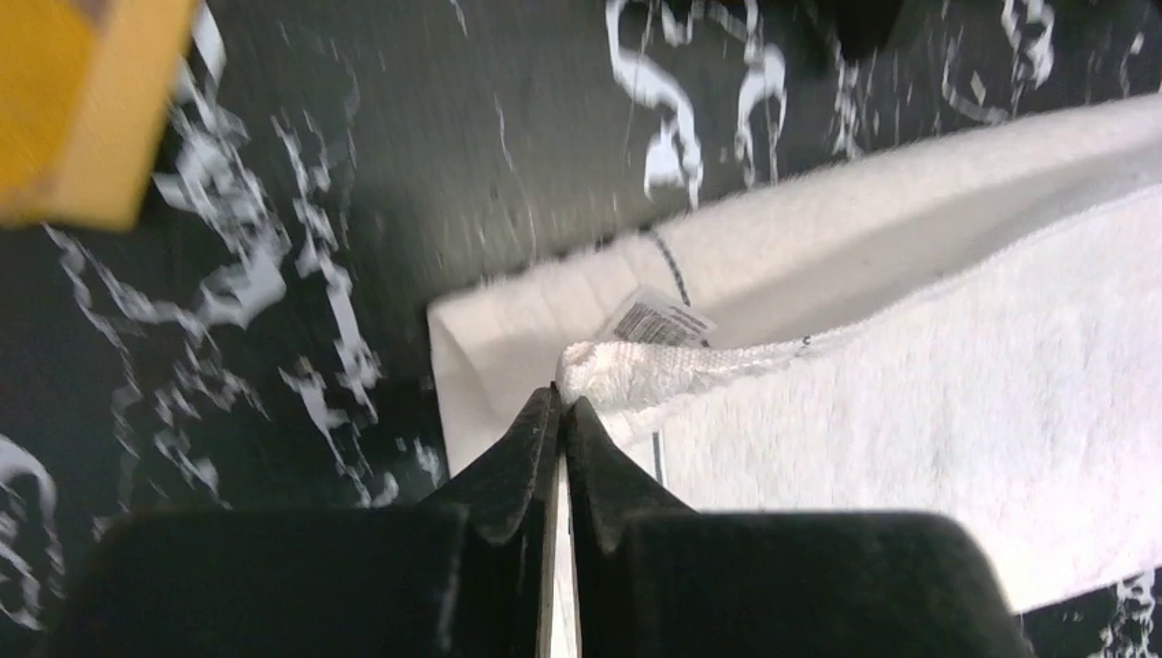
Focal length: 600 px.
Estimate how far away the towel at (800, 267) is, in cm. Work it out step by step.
Actual size ≈ 5.7 cm
Endpoints: (770, 188), (823, 329)
Size in the image = √((823 − 770)² + (329 − 188)²) = 151 px
Distance from the camera = focal length × actual size ÷ size in the image = 600 × 5.7 ÷ 151 = 22.6 cm
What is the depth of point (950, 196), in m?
0.231
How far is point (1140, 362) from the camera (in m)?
0.265
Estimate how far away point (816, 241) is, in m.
0.219
